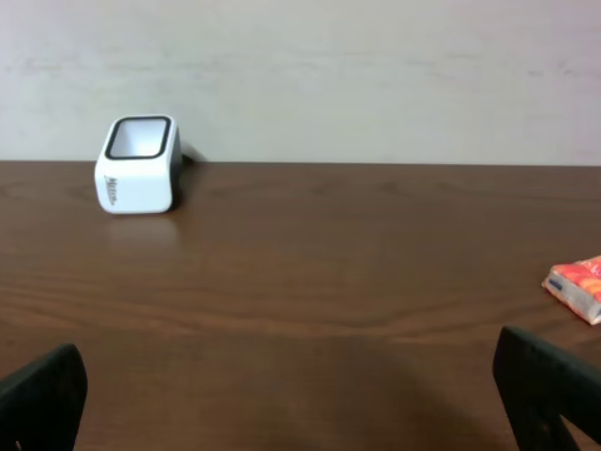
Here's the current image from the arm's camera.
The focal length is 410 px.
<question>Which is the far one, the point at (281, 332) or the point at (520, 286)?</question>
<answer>The point at (520, 286)</answer>
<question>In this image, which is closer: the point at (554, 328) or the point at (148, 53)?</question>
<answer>The point at (554, 328)</answer>
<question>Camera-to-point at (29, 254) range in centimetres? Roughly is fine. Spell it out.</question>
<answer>Forty-one centimetres</answer>
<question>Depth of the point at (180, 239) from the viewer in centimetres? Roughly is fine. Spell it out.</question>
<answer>Forty-four centimetres</answer>
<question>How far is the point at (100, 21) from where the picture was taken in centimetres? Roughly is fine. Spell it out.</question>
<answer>Fifty-two centimetres</answer>
